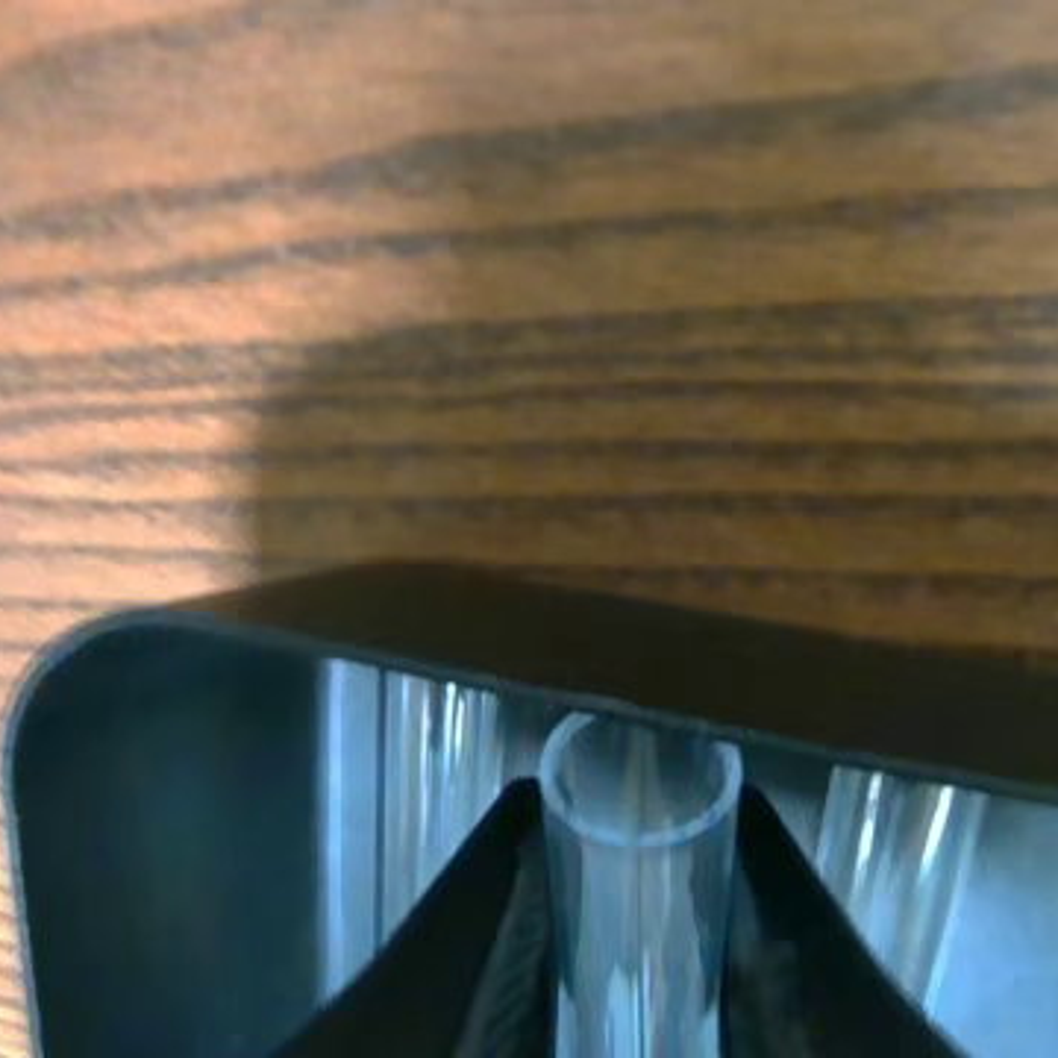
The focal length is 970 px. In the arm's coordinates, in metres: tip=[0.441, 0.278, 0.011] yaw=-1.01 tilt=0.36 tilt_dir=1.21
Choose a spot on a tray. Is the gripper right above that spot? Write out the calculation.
Tray: pixel (139, 792)
Spot straight below the gripper: (683, 732)
Gap right in the image ~ -0.058 m
Gap up in the image ~ -0.002 m
Image right, in the arm's axes = (cos(yaw), sin(yaw)) = (cos(-1.01), sin(-1.01)) = (0.532, -0.847)
Image up, in the arm's axes = (-sin(yaw), cos(yaw)) = (0.847, 0.532)
Move = gap right * image right + gap up * image up = -0.058 * (0.532, -0.847) + (-0.002) * (0.847, 0.532) = (-0.033, 0.048) m
Goal = tip + move = (0.441, 0.278) + (-0.033, 0.048) = (0.408, 0.326) m
Distance to move = sqrt((-0.033)**2 + 0.048**2) = 0.058 m
Lined up (within 0.02 m)? 0.058 >= 0.02, so no
